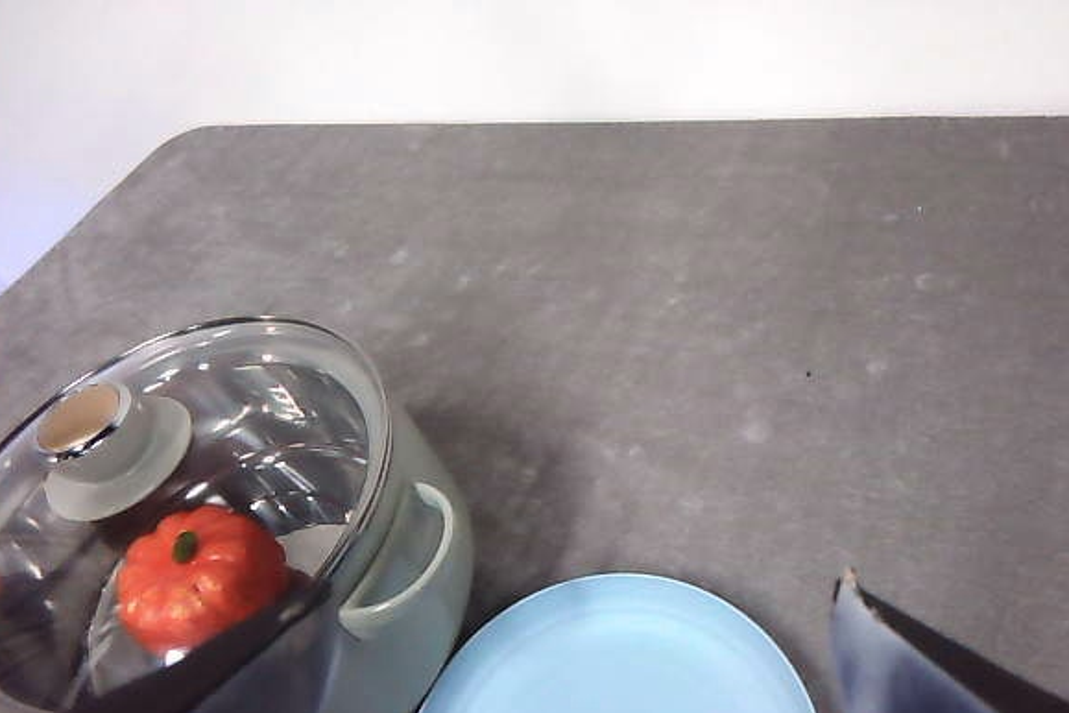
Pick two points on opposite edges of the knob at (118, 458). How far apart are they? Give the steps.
Real span: about 5.6 cm
Edges: (88, 386), (138, 503)
Span in pixels = sqrt((138 - 88)^2 + (503 - 386)^2) = 127 px
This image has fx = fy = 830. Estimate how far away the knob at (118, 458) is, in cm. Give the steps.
Depth = focal length * real span / span in pixels = 830 * 5.6 / 127 = 36.6 cm
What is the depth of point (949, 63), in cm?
63.7
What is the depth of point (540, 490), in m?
0.520
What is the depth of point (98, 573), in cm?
47.1
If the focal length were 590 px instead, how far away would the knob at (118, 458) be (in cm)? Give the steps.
Depth = focal length * real span / span in pixels = 590 * 5.6 / 127 = 26.0 cm
